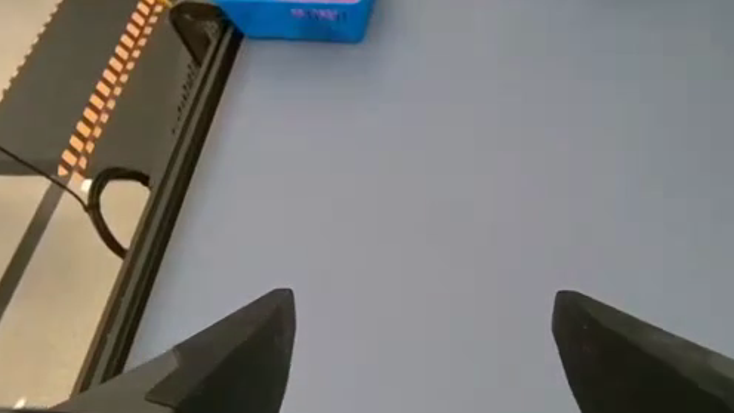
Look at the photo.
the spot at pixel column 711, row 382 z distance from camera (cm): 6.1
the spot at pixel column 616, row 292 depth from viewpoint (cm): 30.8
distance from camera to the spot at pixel column 39, row 274 (cm): 147.3
d_depth(the spot at pixel column 30, row 358, the spot at pixel column 409, row 398) (cm): 103.2
the spot at pixel column 429, row 95 depth estimate (cm): 42.3
the spot at pixel column 144, row 369 range from camera (cm): 6.9
d(the spot at pixel column 30, row 358, the spot at pixel column 711, row 382) (cm): 165.7
